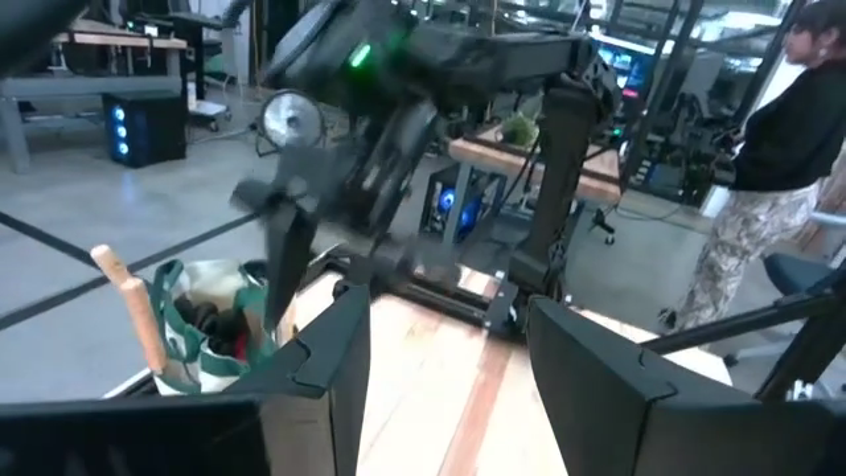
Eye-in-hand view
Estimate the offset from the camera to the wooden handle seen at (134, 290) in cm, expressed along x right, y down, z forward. (-24.1, 4.0, 35.1)
